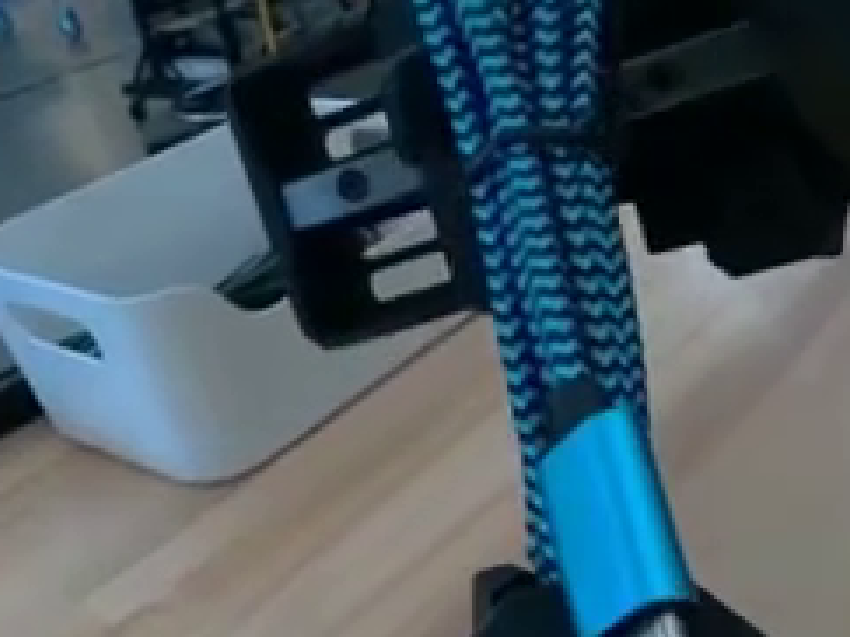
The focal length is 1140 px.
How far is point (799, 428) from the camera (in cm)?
40.3
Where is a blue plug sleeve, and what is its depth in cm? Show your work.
Location: (613, 544)
Opposite edges: (555, 539), (662, 504)
Size in the image = √((662 - 555)² + (539 - 504)²) = 113 px
Actual size ≈ 1.0 cm
Depth = focal length × actual size / size in the image = 1140 × 1.0 / 113 = 10.1 cm
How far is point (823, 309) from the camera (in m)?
0.473
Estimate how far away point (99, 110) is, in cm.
425.6
